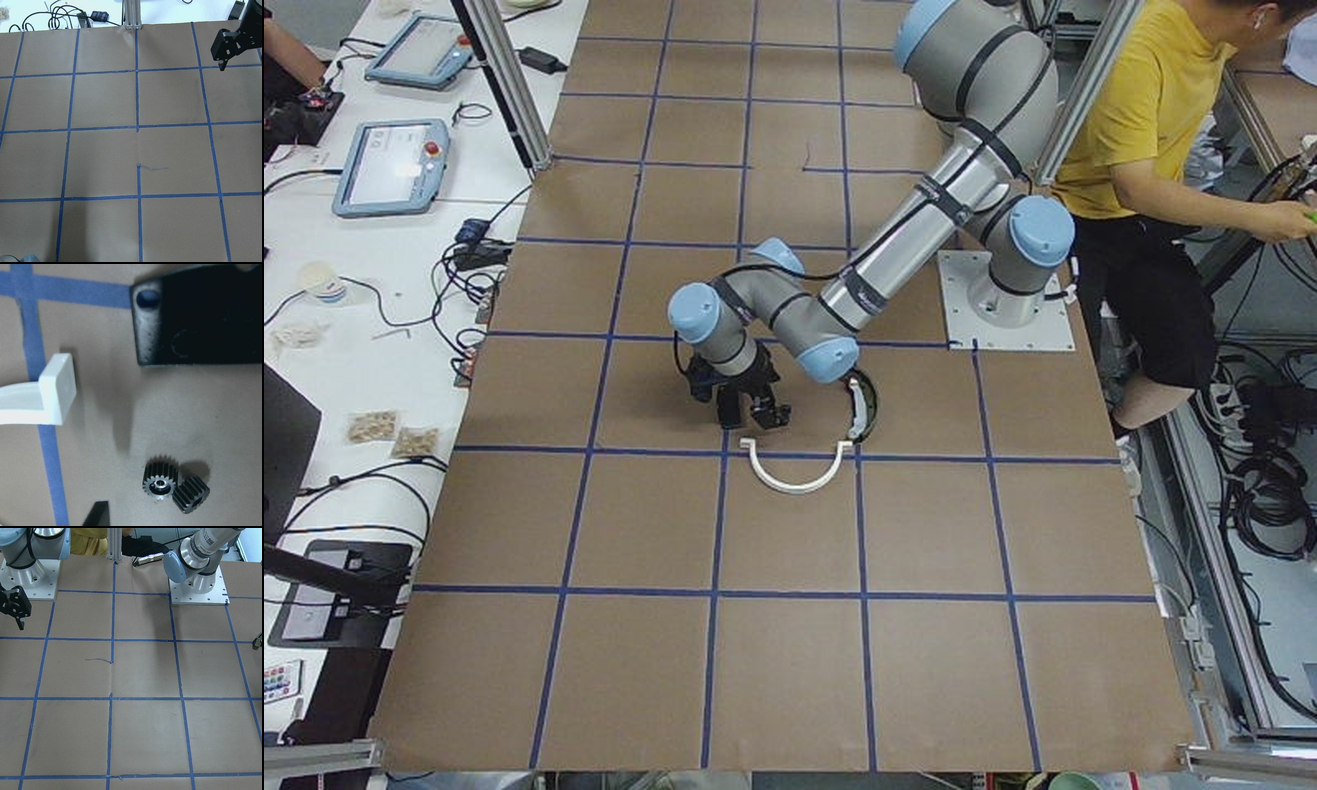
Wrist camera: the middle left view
Distance from the end of the fingers to the small black toothed gear at (161,483), please. [cm] Just the number.

2.2

